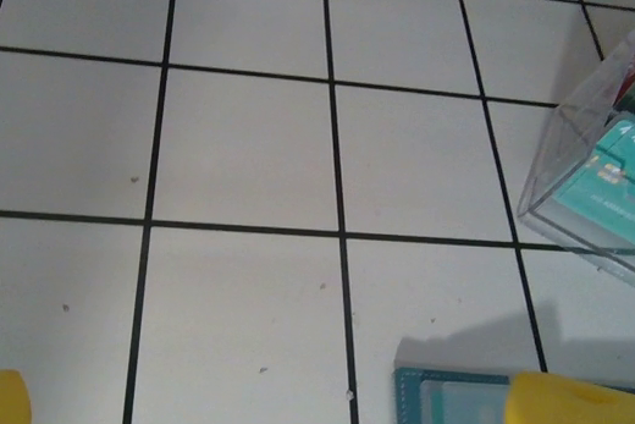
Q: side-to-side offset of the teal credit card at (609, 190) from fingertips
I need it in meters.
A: right 0.186
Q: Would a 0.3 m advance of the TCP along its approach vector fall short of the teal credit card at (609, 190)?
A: No
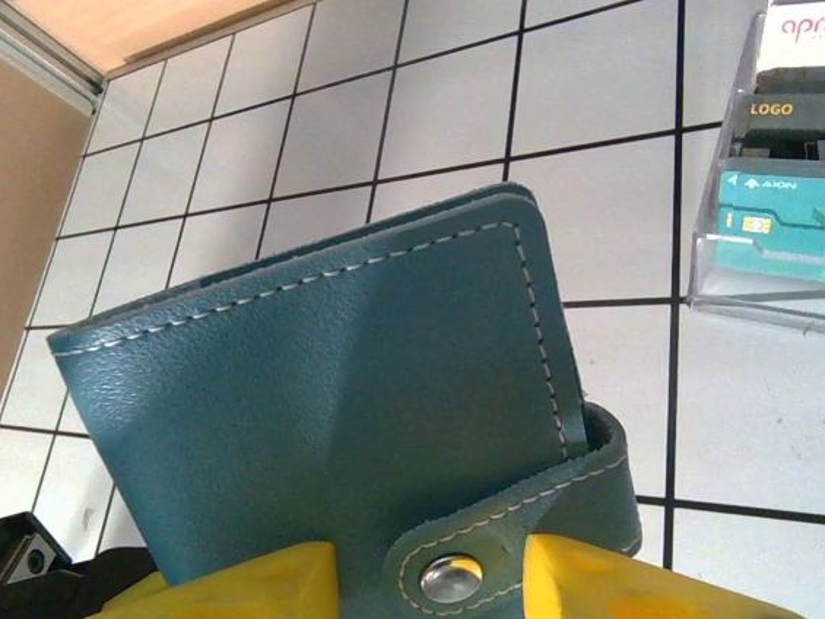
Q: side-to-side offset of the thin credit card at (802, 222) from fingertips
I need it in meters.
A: right 0.158
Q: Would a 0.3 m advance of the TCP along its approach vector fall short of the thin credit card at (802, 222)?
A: No
